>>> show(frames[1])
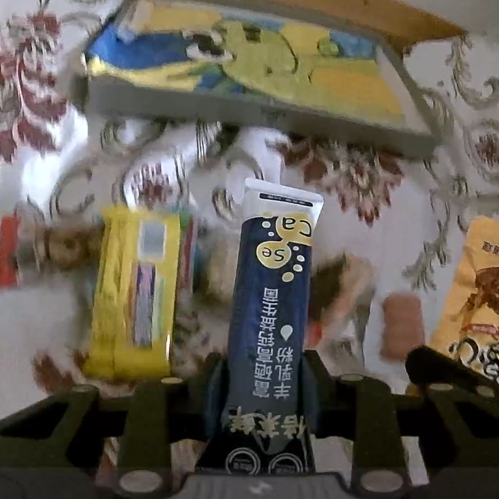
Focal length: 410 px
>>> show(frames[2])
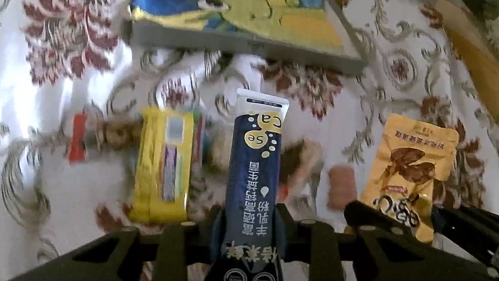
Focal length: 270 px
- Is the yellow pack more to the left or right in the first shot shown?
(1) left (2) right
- 1
